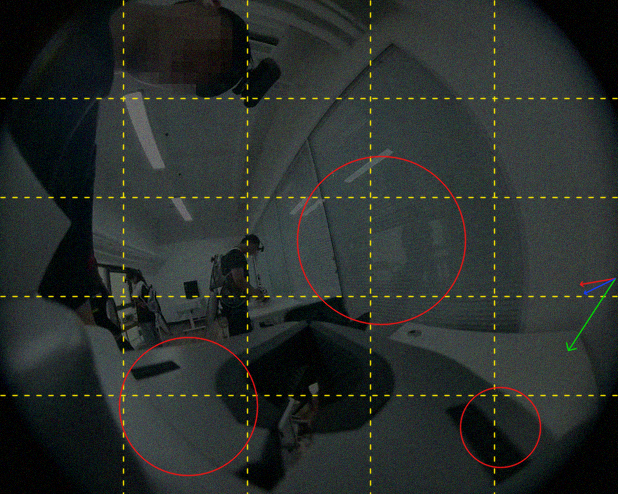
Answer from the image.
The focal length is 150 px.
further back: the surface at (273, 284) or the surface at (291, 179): The surface at (273, 284).
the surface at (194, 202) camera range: 3.5 m.
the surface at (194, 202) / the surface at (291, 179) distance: 3.5 m.
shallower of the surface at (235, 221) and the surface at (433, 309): The surface at (433, 309).
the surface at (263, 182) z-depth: 2.5 m.
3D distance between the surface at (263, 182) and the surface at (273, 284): 1.9 m.
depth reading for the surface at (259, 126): 2.0 m.
